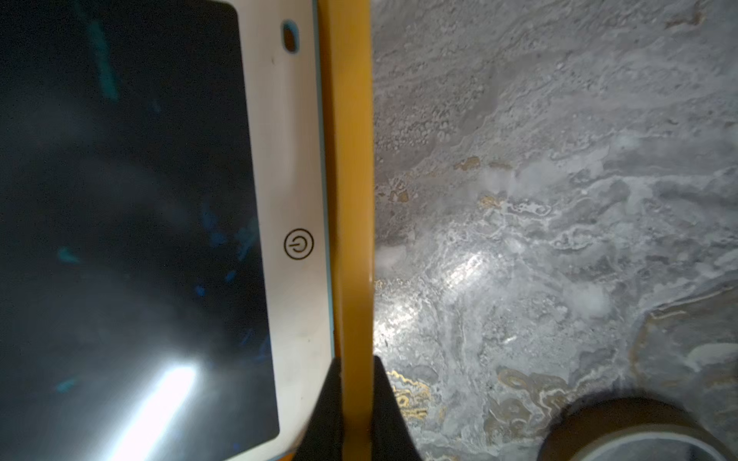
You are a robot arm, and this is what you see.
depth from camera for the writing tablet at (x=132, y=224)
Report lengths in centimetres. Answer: The depth is 8.8 centimetres.
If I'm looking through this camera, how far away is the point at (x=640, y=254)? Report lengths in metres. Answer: 0.126 metres.
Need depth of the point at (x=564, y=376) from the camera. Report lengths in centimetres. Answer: 14.1 centimetres, roughly.
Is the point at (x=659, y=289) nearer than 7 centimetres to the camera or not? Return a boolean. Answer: false
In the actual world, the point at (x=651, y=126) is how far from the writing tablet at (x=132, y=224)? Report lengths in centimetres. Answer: Close to 21.4 centimetres.
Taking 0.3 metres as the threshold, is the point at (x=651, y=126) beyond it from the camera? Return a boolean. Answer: false
